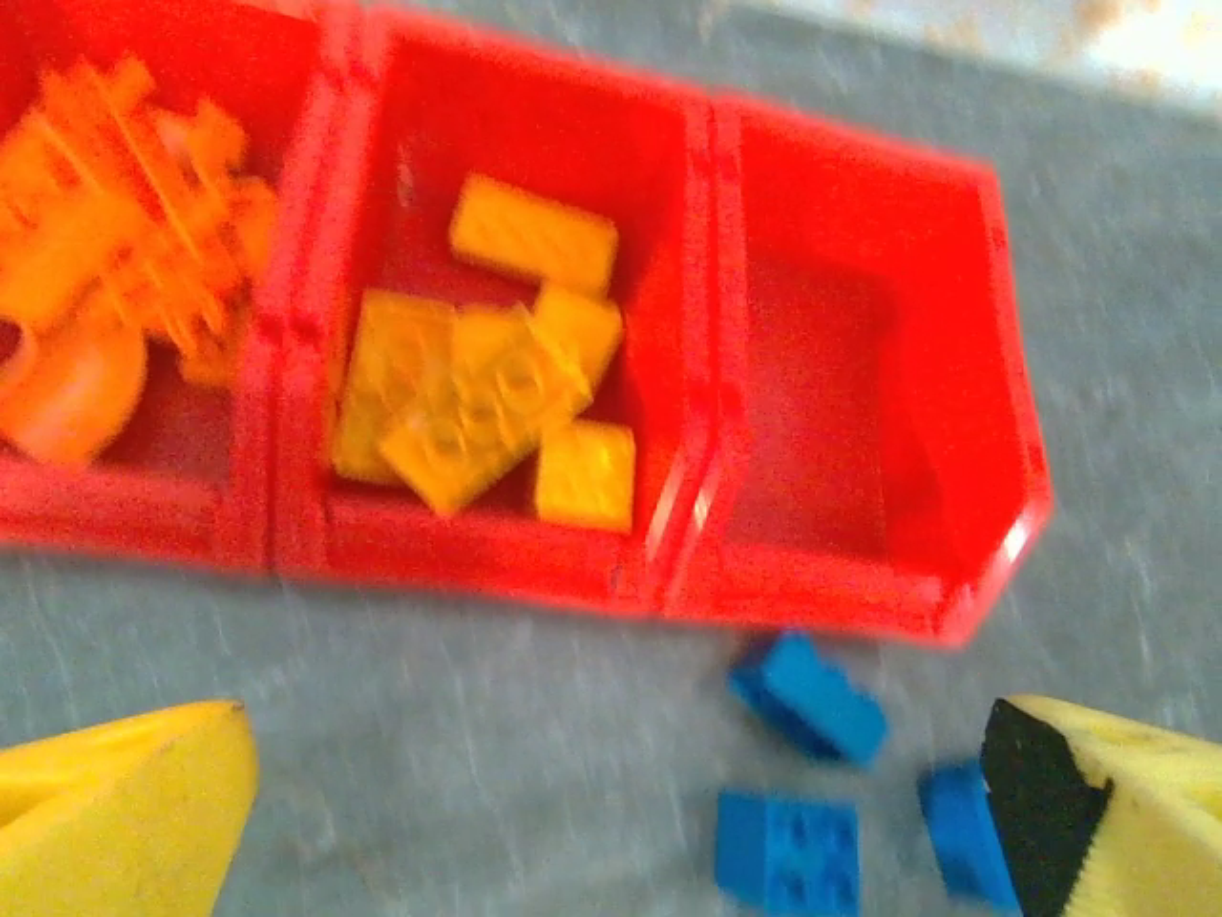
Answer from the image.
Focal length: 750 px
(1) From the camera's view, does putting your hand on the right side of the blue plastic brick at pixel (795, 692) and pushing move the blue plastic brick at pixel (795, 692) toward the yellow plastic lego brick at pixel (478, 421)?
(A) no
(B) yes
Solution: B
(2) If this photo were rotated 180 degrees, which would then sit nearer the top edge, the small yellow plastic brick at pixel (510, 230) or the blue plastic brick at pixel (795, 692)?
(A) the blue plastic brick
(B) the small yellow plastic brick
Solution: A
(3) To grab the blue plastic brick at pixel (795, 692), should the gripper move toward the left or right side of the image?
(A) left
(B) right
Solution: B
